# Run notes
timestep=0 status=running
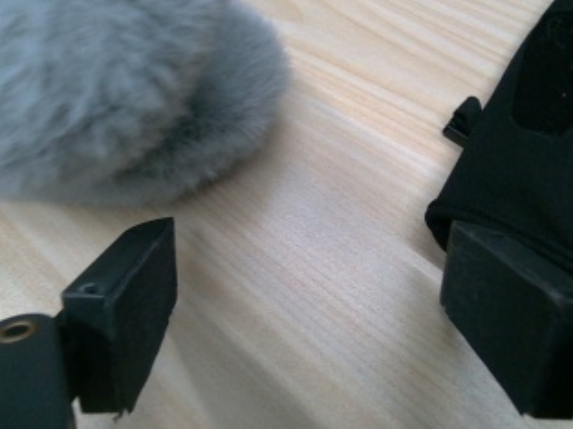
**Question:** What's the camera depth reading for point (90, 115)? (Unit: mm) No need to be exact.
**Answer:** 91

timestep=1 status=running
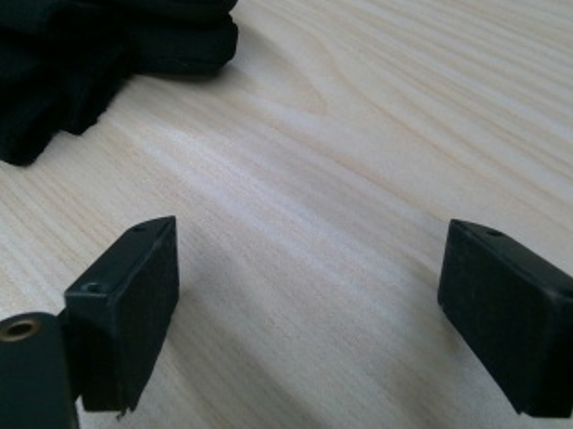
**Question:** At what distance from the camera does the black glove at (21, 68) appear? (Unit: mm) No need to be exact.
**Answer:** 117

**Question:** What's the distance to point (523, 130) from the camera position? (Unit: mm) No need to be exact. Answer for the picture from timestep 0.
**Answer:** 127

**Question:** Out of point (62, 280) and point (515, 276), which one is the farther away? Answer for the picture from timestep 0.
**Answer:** point (62, 280)

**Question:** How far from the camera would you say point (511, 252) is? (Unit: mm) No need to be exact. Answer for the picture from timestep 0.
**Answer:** 77

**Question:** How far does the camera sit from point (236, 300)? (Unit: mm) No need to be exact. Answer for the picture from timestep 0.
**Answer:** 110

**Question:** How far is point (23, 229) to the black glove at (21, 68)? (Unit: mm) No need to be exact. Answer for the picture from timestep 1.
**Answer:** 49

